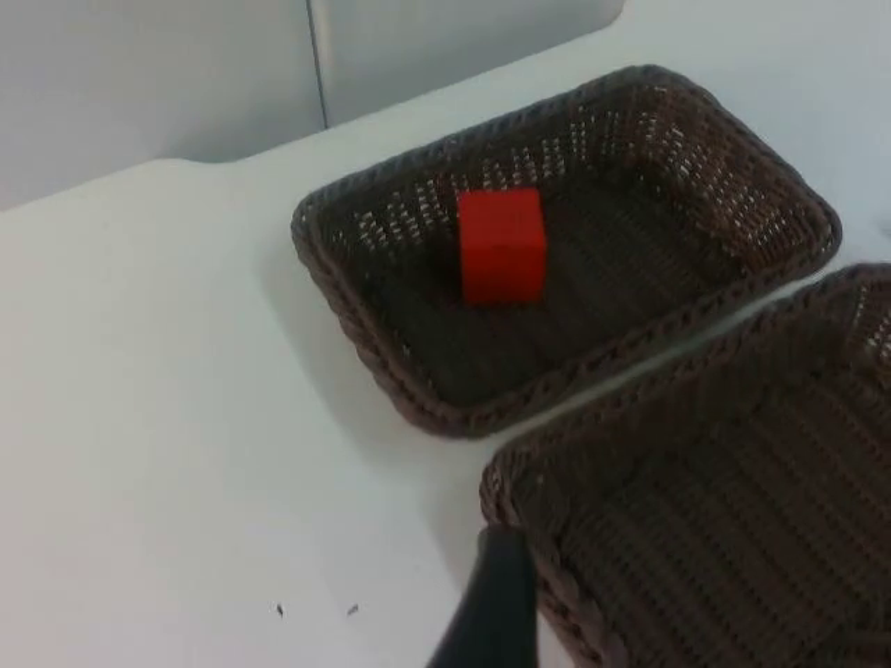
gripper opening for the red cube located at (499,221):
2 in
